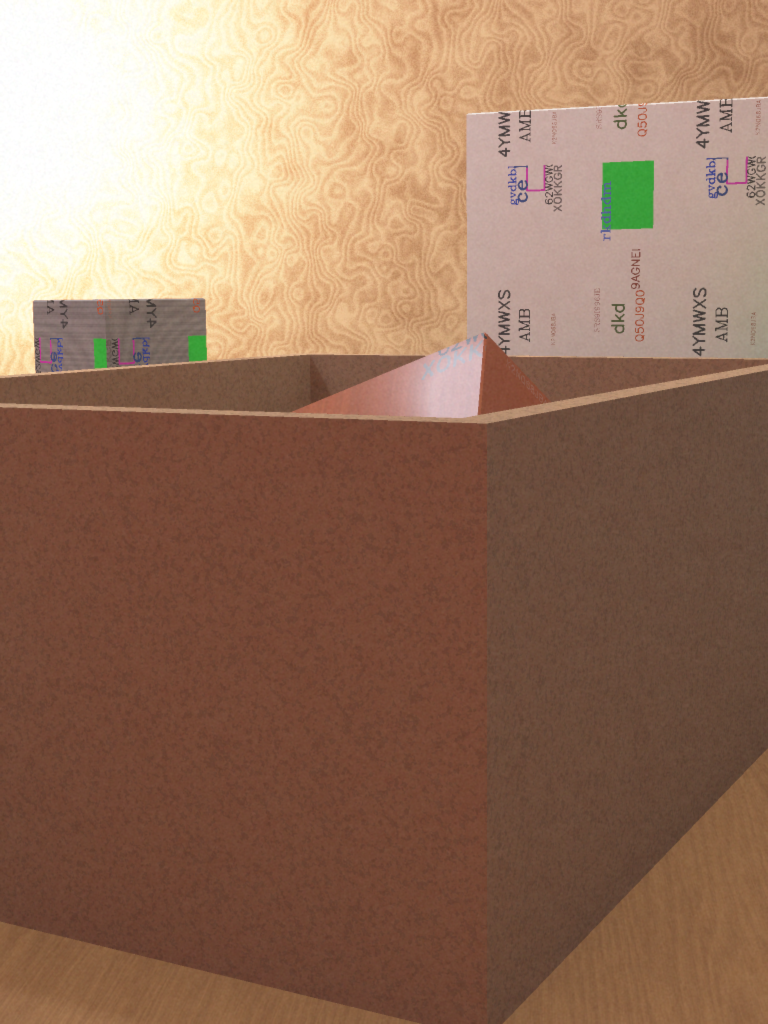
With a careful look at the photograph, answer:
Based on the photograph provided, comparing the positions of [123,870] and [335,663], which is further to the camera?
[123,870]

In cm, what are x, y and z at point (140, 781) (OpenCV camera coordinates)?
(-7.5, 8.2, 46.6)

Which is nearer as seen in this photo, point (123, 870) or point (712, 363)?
point (123, 870)

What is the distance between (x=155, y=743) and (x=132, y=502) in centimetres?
7.4

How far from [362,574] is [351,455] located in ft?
0.108

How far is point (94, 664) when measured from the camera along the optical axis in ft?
1.537

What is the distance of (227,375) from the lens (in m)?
0.795

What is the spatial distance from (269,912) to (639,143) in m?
0.551

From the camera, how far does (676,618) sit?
0.551 m

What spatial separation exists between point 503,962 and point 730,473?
249mm

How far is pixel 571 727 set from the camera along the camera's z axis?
46.3cm

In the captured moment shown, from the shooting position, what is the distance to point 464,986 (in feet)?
1.380

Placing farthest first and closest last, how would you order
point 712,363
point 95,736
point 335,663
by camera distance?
1. point 712,363
2. point 95,736
3. point 335,663

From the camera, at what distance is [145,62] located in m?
1.300

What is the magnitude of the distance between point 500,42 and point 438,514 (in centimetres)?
95.3

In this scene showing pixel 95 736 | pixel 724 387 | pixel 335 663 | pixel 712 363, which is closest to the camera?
pixel 335 663

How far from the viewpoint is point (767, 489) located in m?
0.656

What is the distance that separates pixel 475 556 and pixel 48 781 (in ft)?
0.562

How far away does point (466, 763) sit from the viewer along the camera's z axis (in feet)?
1.349

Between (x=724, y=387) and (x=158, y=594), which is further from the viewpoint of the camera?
(x=724, y=387)

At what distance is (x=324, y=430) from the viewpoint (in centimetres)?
41.9

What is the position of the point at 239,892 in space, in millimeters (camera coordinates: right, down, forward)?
(-43, 113, 453)

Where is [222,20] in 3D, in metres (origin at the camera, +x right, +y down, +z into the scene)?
(-0.137, -0.416, 1.289)
